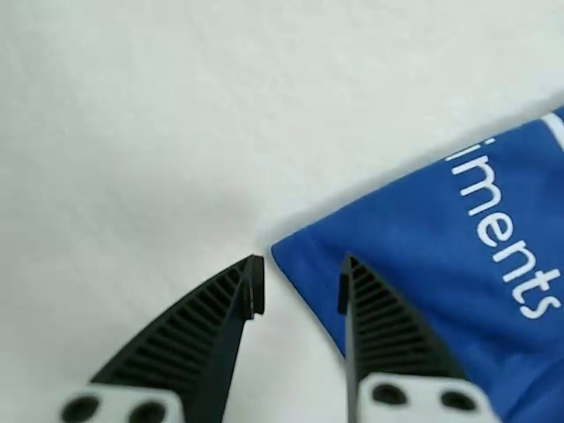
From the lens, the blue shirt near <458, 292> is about 16.6 centimetres away.
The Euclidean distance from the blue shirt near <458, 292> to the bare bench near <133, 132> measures 14.9 centimetres.
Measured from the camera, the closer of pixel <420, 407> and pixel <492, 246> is pixel <420, 407>.
